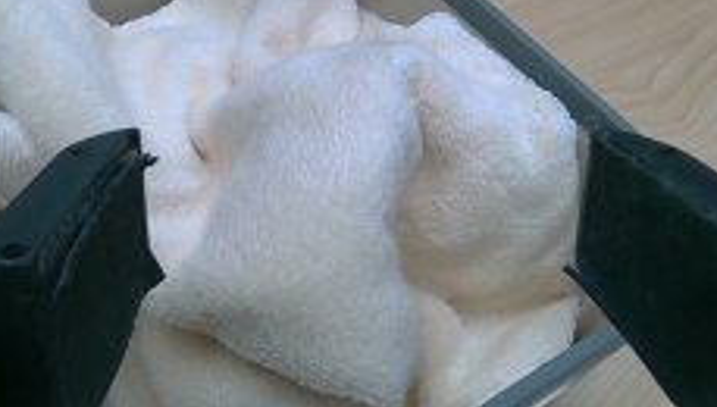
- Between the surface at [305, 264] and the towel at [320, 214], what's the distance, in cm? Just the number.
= 1.4
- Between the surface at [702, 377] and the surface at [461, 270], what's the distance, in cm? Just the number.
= 16.0
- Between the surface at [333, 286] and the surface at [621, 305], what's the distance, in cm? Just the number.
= 8.8
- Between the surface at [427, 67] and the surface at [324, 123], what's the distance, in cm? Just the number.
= 4.6
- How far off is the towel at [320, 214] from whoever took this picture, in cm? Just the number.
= 18.0
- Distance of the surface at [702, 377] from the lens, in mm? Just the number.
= 82
